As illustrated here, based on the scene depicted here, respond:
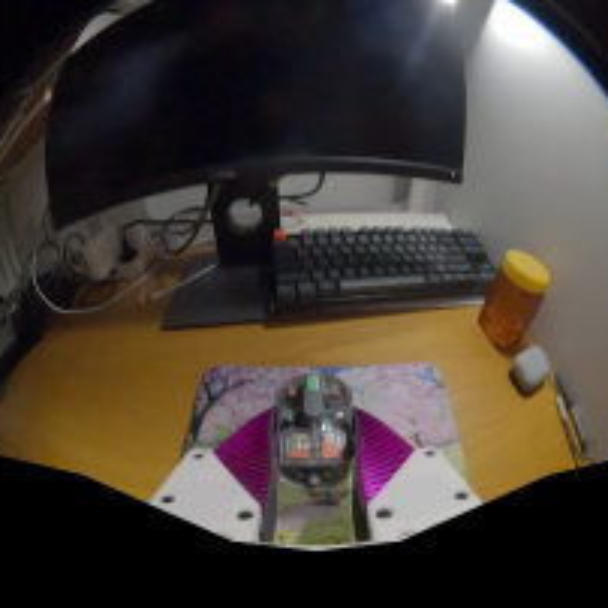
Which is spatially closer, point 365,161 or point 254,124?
point 254,124

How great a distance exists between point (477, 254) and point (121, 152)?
0.524 meters

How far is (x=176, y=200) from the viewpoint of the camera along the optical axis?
1.608 feet

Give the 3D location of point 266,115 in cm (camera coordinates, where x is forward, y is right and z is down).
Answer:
(21.1, -4.0, -18.8)

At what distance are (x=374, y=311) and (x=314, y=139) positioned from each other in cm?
22.9

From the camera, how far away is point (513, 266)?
241 millimetres

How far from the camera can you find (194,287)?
0.381 metres

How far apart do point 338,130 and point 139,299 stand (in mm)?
387

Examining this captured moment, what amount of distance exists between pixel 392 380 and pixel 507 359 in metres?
0.180

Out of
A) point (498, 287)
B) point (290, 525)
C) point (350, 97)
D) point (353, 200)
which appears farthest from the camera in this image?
point (353, 200)

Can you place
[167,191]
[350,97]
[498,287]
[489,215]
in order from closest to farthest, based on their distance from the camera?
[350,97], [167,191], [498,287], [489,215]

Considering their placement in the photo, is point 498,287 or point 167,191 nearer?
point 167,191

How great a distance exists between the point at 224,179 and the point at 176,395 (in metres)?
0.235

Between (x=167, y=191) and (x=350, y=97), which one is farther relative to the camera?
(x=167, y=191)

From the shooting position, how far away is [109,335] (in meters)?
0.320

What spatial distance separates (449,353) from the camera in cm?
28.8

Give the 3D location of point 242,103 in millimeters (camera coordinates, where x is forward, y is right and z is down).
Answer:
(199, -64, -200)

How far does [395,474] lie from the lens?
0.081m

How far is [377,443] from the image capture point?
0.106m

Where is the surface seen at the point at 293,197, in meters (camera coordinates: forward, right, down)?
(0.448, -0.020, -0.192)

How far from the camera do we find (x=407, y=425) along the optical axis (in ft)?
0.725

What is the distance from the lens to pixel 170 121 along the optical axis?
0.636 ft

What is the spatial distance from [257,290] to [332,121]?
0.242 metres
